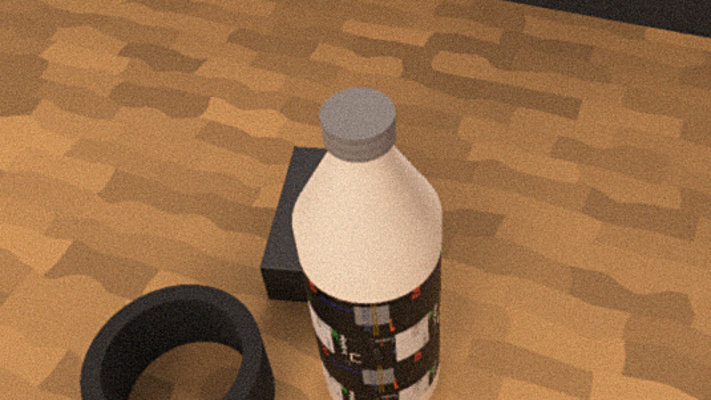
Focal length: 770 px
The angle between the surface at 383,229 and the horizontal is 63°.
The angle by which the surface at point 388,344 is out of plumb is 0°.
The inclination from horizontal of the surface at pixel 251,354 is 0°.
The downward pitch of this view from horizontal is 50°.
